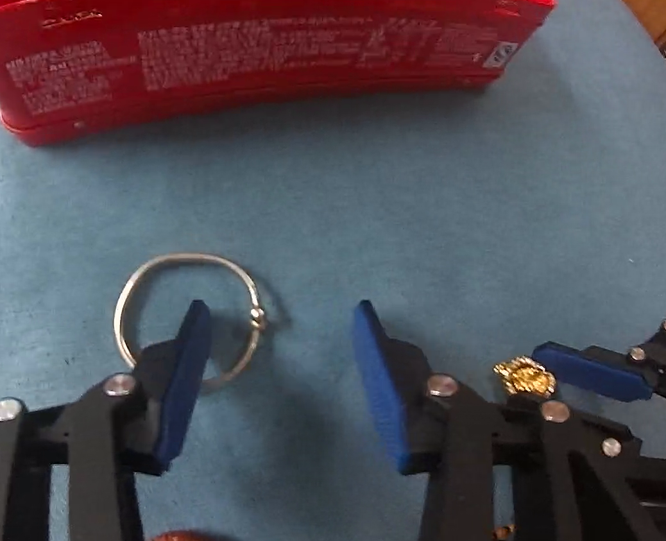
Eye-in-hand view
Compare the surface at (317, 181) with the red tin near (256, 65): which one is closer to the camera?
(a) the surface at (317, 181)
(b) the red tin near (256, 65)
b

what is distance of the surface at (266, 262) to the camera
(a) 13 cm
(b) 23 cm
a

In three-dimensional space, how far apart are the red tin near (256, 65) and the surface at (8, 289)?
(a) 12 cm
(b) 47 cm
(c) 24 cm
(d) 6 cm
a

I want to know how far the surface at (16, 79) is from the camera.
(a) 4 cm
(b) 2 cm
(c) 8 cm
c

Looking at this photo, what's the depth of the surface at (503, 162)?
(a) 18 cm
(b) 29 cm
a

